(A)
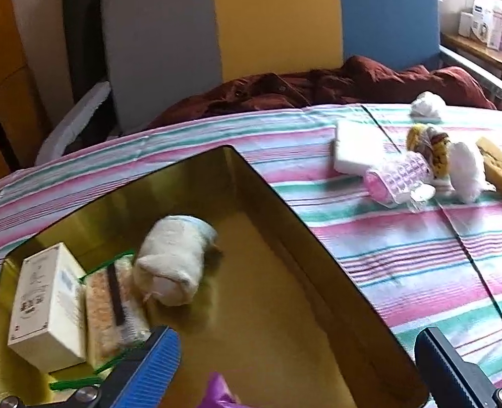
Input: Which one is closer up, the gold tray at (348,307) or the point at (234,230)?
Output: The gold tray at (348,307).
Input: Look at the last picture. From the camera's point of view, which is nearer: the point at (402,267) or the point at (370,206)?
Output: The point at (402,267).
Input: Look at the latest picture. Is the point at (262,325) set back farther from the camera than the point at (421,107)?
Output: No.
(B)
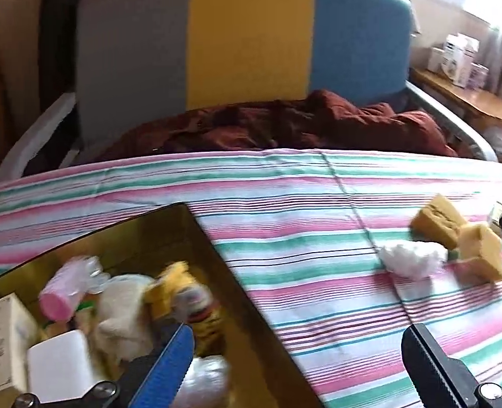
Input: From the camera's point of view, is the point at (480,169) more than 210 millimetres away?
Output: Yes.
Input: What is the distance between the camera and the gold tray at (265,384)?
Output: Roughly 215 millimetres.
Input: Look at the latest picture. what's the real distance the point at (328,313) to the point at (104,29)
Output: Roughly 994 millimetres.
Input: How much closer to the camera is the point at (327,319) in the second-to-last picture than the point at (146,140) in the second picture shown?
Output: 451 millimetres.
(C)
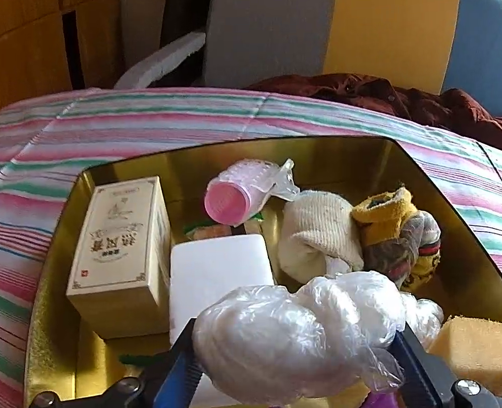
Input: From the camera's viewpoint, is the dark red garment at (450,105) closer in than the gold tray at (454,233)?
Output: No.
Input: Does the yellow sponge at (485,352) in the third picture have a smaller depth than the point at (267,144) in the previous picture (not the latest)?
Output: Yes.
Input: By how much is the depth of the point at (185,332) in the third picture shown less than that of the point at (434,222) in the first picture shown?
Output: 163 millimetres.
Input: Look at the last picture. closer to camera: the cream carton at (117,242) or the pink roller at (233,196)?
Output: The cream carton.
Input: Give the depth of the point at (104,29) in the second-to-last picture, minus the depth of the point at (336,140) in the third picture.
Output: 524 millimetres.
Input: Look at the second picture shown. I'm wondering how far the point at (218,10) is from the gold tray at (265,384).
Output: Roughly 944 millimetres.
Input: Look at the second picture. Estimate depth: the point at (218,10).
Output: Roughly 804 millimetres.
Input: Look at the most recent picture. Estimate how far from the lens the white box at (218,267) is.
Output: Roughly 168 millimetres.
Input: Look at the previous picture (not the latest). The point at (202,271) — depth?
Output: Roughly 304 millimetres.
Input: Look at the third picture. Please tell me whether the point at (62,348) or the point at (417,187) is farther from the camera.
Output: The point at (417,187).
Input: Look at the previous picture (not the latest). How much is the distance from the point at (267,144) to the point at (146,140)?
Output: Roughly 277 millimetres.
